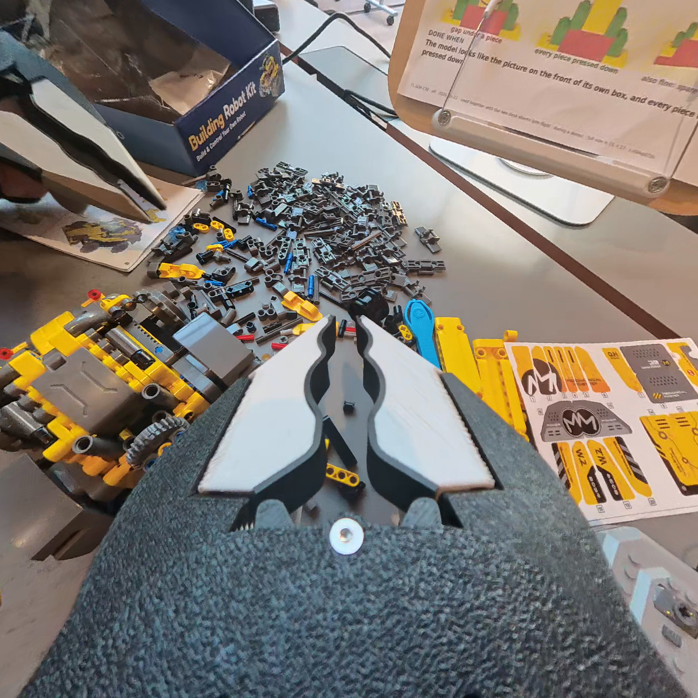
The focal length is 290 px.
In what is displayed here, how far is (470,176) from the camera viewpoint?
1.205 ft

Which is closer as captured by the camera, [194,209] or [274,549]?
[274,549]

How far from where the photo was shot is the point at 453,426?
7.8cm

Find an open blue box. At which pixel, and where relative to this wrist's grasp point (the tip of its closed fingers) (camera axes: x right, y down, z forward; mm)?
(211, 113), offset (-151, -246, 170)

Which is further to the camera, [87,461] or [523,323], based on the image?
[523,323]

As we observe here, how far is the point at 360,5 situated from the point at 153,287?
3961 millimetres

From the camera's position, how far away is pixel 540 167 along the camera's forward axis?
282 millimetres

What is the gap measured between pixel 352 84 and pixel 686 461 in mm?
613

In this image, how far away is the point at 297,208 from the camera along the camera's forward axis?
308 millimetres

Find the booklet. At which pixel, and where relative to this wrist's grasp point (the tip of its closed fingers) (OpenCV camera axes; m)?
[106, 234], offset (-0.242, -0.101, 0.140)

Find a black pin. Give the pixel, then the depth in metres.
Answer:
(349,408), 0.214 metres

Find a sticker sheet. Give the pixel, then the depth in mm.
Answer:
(604, 415), 224 mm

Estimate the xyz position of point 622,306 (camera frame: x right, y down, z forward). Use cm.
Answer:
(26.0, -4.1, 27.9)

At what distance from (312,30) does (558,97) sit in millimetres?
559

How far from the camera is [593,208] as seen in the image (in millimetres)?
341

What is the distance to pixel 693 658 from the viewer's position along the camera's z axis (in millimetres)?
133

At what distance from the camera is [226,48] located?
0.33 meters

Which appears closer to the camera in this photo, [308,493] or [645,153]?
[308,493]

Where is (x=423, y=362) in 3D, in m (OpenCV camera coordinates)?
(0.026, 0.005, 0.103)

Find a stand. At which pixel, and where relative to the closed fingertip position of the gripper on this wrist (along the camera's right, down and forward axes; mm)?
(548,75), offset (172, -221, 99)

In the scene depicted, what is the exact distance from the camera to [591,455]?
0.684 feet

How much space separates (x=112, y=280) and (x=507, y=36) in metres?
0.41

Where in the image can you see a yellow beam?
(341, 473)
